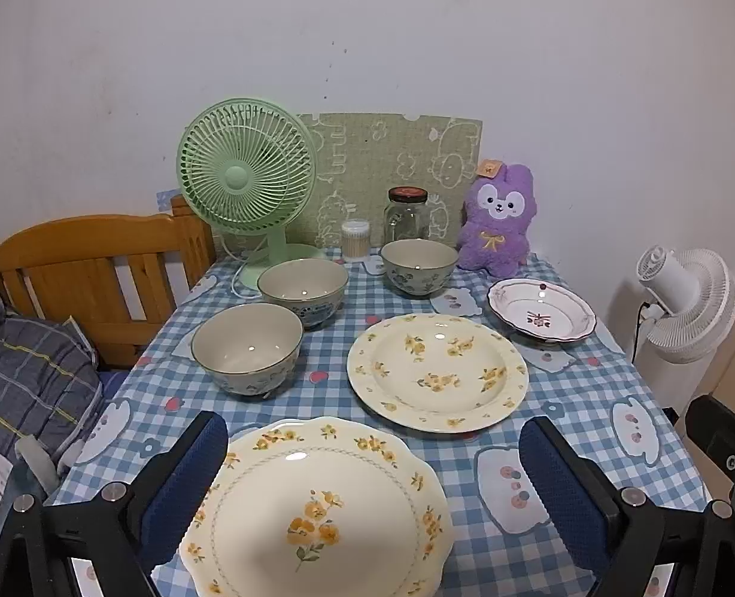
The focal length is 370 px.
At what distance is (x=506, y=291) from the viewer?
566mm

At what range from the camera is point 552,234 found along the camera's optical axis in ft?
2.452

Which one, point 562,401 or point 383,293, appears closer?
point 562,401

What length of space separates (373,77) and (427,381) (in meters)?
0.542

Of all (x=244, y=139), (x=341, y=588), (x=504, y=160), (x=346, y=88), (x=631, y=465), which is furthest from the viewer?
(x=504, y=160)

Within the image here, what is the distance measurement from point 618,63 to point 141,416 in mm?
1049

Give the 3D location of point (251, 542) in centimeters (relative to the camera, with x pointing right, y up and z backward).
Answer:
(-9.5, -19.6, -23.9)

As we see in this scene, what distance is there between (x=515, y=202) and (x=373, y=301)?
0.322 meters

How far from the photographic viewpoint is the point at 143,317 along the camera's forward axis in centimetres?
84.4

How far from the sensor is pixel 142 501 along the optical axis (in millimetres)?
62

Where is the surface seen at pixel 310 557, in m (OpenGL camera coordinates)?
(-0.046, -0.203, -0.234)

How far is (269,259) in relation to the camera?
66.8 cm

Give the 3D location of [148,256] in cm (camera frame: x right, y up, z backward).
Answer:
(-50.6, 10.0, -74.1)

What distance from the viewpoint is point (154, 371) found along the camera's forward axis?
1.374ft

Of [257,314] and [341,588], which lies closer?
[341,588]

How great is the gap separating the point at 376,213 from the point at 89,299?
2.614ft

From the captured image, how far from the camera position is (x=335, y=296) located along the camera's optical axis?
47.6 centimetres

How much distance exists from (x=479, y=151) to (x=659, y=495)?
652 millimetres

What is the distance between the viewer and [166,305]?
81.1cm

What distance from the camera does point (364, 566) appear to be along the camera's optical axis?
0.227 m

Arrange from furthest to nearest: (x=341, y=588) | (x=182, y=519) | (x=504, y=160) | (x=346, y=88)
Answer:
(x=504, y=160) > (x=346, y=88) > (x=341, y=588) > (x=182, y=519)

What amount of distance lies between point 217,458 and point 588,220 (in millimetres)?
867

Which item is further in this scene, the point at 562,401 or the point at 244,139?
the point at 244,139
